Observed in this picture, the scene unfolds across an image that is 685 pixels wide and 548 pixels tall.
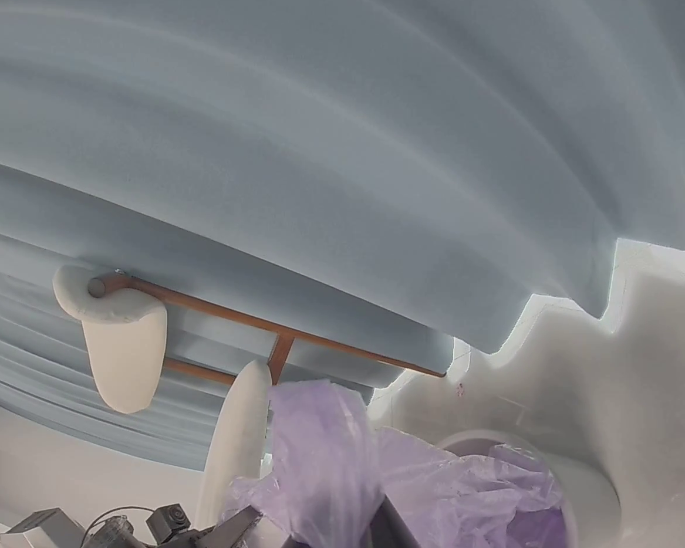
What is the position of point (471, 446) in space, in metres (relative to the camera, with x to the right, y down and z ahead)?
(0.143, 0.185, 0.282)

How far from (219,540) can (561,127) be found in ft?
1.672

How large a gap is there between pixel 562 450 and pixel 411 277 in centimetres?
35.9

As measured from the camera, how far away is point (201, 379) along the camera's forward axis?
0.730 m

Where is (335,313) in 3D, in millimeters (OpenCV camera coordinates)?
(-12, 67, 518)

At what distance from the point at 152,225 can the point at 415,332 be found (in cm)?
49.4

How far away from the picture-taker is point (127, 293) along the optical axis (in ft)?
1.308

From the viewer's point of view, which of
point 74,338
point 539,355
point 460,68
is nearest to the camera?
point 460,68

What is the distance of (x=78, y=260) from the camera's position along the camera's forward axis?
1.336 feet

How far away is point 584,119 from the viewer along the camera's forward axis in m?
0.238

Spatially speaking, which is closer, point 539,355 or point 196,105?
point 196,105

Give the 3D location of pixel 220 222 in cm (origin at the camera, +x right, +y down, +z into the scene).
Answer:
(-14.4, -6.4, 35.6)

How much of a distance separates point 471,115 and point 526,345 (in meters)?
0.424

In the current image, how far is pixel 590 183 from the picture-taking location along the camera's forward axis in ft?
1.029

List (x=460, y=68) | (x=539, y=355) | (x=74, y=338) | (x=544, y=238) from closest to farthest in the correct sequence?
(x=460, y=68), (x=544, y=238), (x=539, y=355), (x=74, y=338)

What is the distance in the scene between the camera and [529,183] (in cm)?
28.7

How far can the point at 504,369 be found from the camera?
1.679 feet

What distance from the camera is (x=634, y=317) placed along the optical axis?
1.107ft

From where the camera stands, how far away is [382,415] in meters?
0.762

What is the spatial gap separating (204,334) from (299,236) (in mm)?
389

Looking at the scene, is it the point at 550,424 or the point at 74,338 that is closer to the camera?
the point at 550,424

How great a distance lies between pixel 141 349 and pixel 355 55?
648mm

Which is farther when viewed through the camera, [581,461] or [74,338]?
[74,338]
